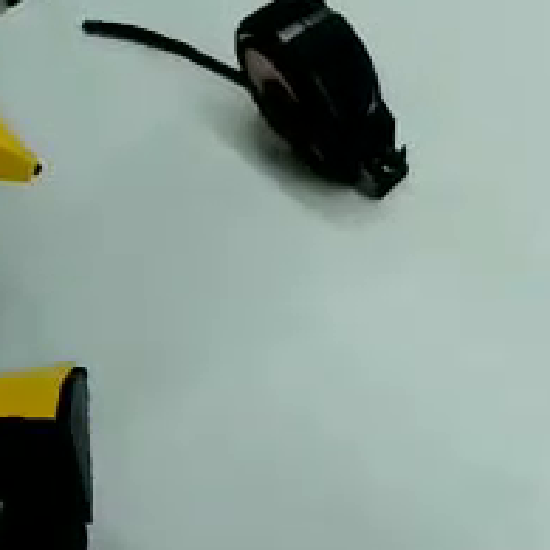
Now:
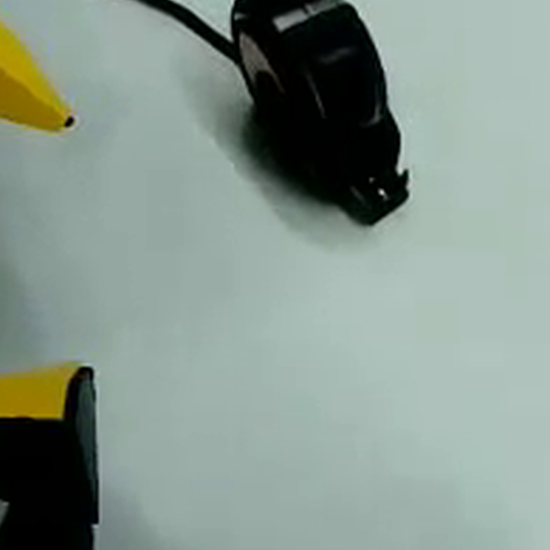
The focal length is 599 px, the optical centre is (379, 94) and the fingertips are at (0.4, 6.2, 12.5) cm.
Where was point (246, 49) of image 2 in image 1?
[254, 63]
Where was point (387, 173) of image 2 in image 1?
[388, 152]
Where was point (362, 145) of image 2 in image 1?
[364, 131]
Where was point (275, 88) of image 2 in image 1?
[285, 94]
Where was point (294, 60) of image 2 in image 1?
[302, 66]
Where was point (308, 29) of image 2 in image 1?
[308, 38]
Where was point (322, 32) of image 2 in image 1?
[320, 39]
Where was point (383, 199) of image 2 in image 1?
[387, 174]
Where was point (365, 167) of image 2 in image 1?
[369, 150]
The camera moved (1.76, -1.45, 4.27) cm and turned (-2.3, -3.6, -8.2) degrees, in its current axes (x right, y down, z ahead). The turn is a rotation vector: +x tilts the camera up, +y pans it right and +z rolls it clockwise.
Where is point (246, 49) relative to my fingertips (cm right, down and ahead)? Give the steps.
Same point in image 1: (254, 63)
Lens distortion: small
With the camera's turn undone = (254, 63) rotated by (2.3, 3.6, 8.2) degrees = (300, 25)
Shift in x = 300 - 246 = 54 px
Pixels from centre = 300 - 379 = -79 px
Depth = (focal length * move right - pixels from centre * move ahead) / shift = (599 * 1.76 - (-79) * 4.27) / 54 = (1054.24 - (-337.33)) / 54 = 1391.57 / 54 = 25.8 cm
Right of the camera = (x - centre x) * depth / focal length = (246 - 379) * 25.8 / 599 = -5.7 cm
Down from the camera = (y - centre y) * depth / focal length = (49 - 94) * 25.8 / 599 = -1.9 cm
From the fingertips = (right, down, depth) - fingertips = (-5.7, -1.9, 25.8) - (0.4, 6.2, 12.5) = (-6.1, -8.1, 13.3) cm
Between the fingers? no
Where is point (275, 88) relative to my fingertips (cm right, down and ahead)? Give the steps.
Same point in image 1: (285, 94)
Lens distortion: small
With the camera's turn undone = (285, 94) rotated by (2.3, 3.6, 8.2) degrees = (326, 59)
Shift in x = 326 - 275 = 51 px
Pixels from centre = 326 - 379 = -53 px
Depth = (focal length * move right - pixels from centre * move ahead) / shift = (599 * 1.76 - (-53) * 4.27) / 51 = (1054.24 - (-226.31)) / 51 = 1280.55 / 51 = 25.1 cm
Right of the camera = (x - centre x) * depth / focal length = (275 - 379) * 25.1 / 599 = -4.4 cm
Down from the camera = (y - centre y) * depth / focal length = (88 - 94) * 25.1 / 599 = -0.3 cm
From the fingertips = (right, down, depth) - fingertips = (-4.4, -0.3, 25.1) - (0.4, 6.2, 12.5) = (-4.8, -6.5, 12.6) cm
Between the fingers? no
